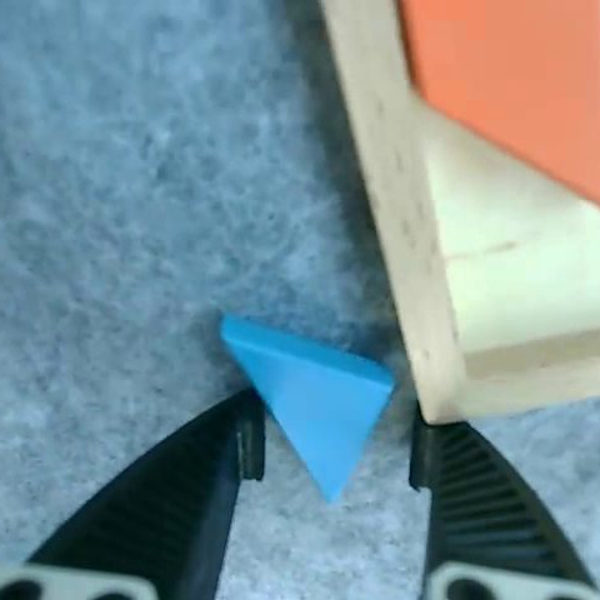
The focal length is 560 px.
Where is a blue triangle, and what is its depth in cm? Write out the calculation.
Position in the image: (326, 394)
Endpoints: (272, 413), (359, 356)
Size in pixels = √((359 − 272)² + (413 − 356)²) = 104 px
Real size ≈ 2.1 cm
Distance from the camera = focal length × real size ÷ size in pixels = 560 × 2.1 ÷ 104 = 11.3 cm
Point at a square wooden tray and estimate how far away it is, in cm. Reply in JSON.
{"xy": [538, 299], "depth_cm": 10.0}
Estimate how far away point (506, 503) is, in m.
0.090
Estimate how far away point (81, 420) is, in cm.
12.4
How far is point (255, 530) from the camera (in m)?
0.137
